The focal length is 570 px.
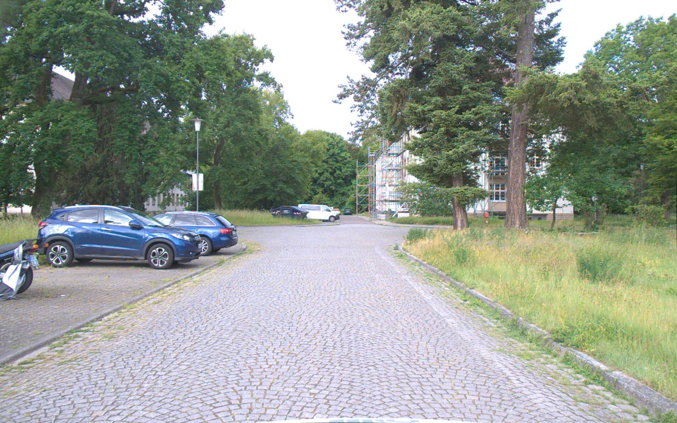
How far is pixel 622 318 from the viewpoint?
6780 millimetres

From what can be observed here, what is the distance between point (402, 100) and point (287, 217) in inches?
1135

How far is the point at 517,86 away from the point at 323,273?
1642cm

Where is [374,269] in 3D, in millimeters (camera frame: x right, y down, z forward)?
(802, 1564, 15172)

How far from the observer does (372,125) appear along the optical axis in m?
30.4

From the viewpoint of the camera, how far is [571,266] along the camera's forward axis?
12.1 m

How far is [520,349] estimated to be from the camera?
6.82 metres

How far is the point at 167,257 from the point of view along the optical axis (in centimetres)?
1495

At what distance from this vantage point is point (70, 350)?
6.64 m

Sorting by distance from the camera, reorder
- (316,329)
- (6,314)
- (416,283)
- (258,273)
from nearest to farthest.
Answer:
1. (316,329)
2. (6,314)
3. (416,283)
4. (258,273)

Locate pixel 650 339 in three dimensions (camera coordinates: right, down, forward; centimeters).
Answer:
(319, 131, 593)

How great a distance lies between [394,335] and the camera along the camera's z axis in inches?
282

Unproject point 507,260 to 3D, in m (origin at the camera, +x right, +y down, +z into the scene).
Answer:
(3.97, 1.21, 13.82)

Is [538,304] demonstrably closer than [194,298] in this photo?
Yes

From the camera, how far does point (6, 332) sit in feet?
24.0

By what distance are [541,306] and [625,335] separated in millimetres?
1943

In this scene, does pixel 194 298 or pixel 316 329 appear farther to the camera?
pixel 194 298

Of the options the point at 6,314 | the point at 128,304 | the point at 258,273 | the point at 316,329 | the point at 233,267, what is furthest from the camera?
the point at 233,267

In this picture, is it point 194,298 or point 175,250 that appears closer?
point 194,298

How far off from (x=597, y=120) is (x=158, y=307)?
795 inches

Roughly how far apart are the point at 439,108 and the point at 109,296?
67.1ft

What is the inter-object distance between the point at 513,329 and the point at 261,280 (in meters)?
6.06

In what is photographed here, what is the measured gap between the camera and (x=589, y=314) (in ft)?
23.8
